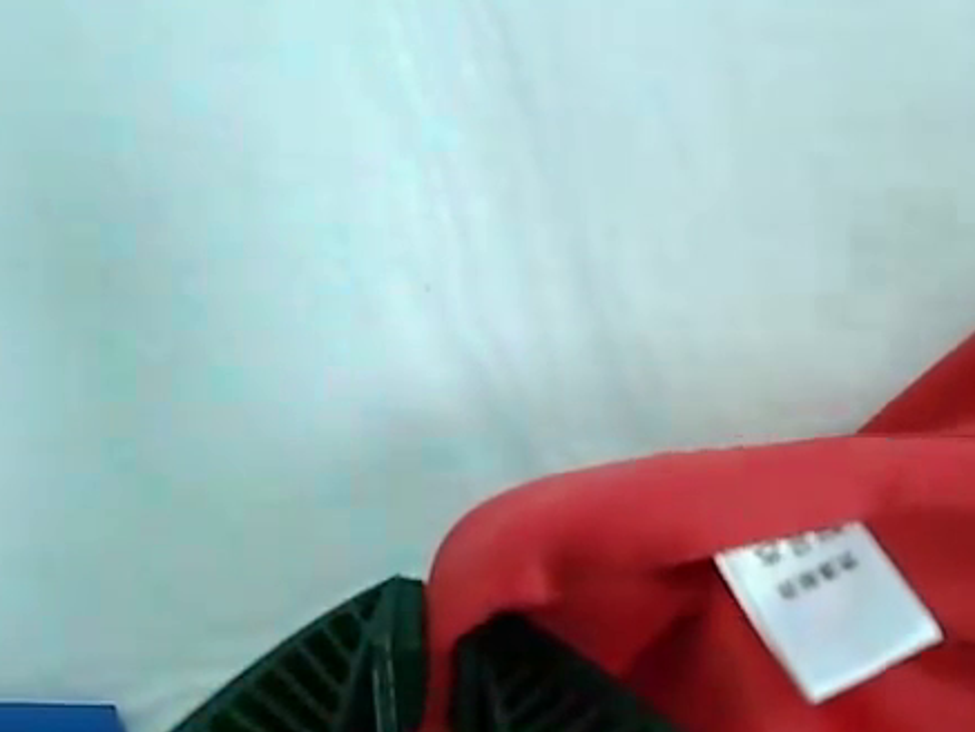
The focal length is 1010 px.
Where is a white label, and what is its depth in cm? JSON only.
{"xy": [826, 608], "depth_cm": 13.5}
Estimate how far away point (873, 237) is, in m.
0.145
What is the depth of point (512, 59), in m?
0.160
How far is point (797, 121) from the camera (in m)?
0.147
